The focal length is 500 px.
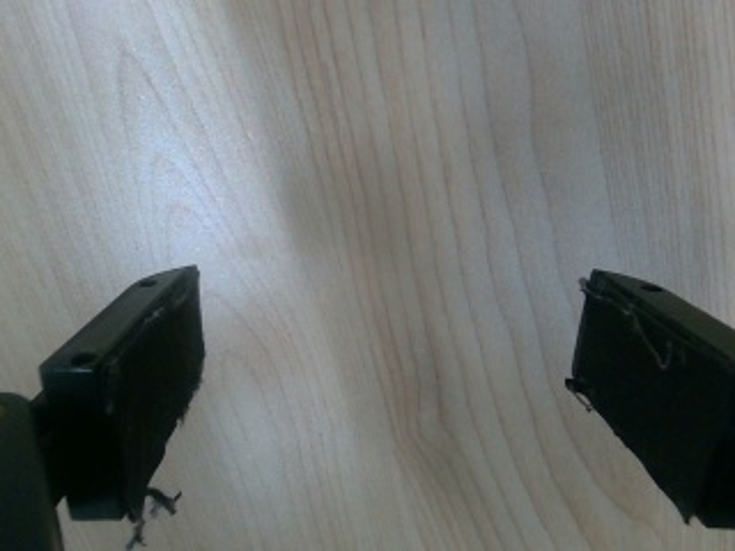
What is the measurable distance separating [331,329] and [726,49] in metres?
0.14

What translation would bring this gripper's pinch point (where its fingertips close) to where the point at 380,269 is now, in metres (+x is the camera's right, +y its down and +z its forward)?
(0.002, -0.008, 0.048)

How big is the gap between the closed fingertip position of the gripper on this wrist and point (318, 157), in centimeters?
5.9

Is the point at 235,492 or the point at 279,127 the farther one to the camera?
the point at 235,492

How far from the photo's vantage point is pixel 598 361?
0.10 m

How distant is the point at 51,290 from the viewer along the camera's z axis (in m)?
0.15

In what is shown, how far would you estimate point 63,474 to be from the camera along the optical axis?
65 millimetres

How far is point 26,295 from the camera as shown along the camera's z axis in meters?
0.15

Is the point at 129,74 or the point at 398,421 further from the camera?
the point at 398,421

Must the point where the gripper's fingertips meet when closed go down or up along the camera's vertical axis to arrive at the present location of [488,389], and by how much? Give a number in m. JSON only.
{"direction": "down", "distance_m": 0.032}

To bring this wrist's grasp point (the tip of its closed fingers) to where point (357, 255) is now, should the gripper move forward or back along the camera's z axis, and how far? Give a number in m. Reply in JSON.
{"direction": "forward", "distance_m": 0.046}

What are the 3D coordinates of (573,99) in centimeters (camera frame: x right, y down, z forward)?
(6.1, -5.2, 15.1)

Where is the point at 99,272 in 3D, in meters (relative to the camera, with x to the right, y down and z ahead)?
(-0.086, -0.001, 0.155)

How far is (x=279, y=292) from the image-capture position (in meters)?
0.16

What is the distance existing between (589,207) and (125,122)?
144 millimetres

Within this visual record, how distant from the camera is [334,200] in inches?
6.07

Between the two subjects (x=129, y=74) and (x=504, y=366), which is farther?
(x=504, y=366)

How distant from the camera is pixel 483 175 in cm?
15.5

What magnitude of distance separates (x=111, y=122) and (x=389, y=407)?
5.00 inches

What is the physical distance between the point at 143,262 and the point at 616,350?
13.4 cm

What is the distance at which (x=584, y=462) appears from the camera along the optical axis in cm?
18.2

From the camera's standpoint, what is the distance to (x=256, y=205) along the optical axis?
15.3 centimetres

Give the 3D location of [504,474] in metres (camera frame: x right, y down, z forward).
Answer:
(0.049, 0.071, 0.182)

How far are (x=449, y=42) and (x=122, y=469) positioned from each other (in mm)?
135

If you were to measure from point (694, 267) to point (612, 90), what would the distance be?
0.208 ft
